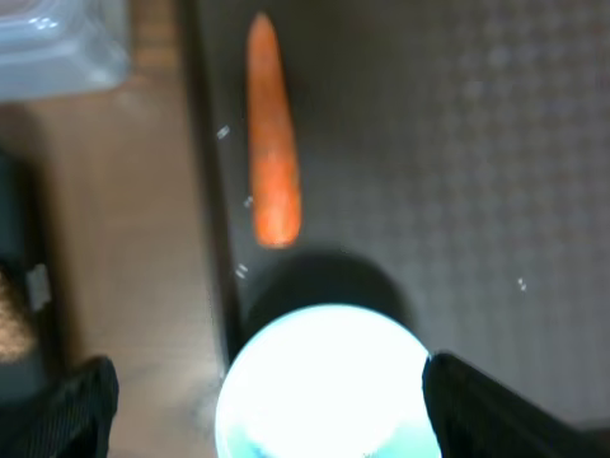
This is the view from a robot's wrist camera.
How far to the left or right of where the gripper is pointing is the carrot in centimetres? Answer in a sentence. In the left-right direction, the carrot is displaced from the claw by 0.1 centimetres right.
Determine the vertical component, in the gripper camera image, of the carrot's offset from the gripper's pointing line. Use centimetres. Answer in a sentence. In the eye-in-hand camera, the up/down gap between the gripper's aim and the carrot is 1.3 centimetres up.
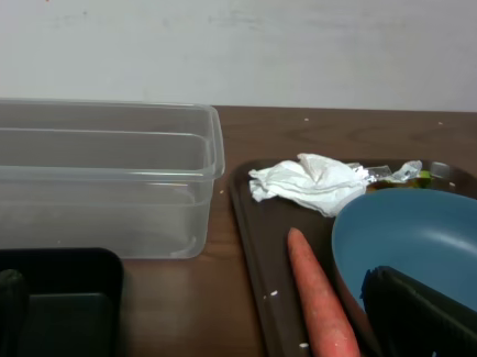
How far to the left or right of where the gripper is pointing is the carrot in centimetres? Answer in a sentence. In the left-right direction, the carrot is displaced from the claw by 8.7 centimetres right.
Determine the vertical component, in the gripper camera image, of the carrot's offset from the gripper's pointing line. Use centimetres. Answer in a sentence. In the eye-in-hand camera, the up/down gap between the gripper's aim and the carrot is 12.9 centimetres down.
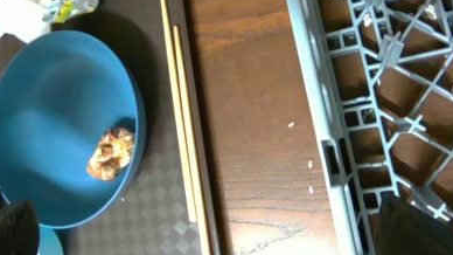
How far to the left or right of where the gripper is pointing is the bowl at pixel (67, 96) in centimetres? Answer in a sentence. In the left-right direction, the bowl at pixel (67, 96) is displaced from the claw by 17.0 centimetres left.
